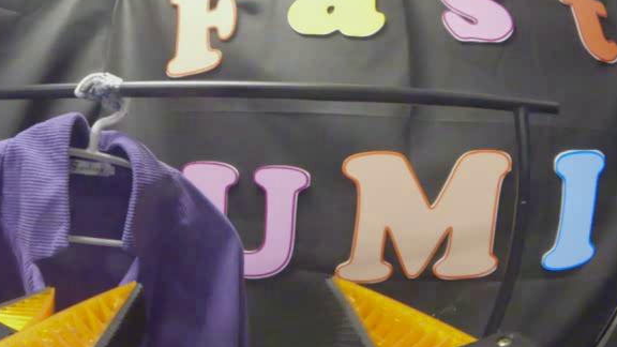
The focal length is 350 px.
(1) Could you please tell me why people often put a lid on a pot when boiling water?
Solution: A lid keeps the heat in, so the water boils faster.
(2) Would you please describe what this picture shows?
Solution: A purple garment hangs from a dark rail in front of a black backdrop decorated with colourful letter cutouts, with orange-yellow gripper fingers at the bottom edge.
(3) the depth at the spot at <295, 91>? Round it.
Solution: ~32 cm.
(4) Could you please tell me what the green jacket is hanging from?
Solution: The jacket is actually purple, and it is on a hanger hung from a dark rail.
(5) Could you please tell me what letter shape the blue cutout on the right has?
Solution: The blue cutout is shaped like a capital letter I.
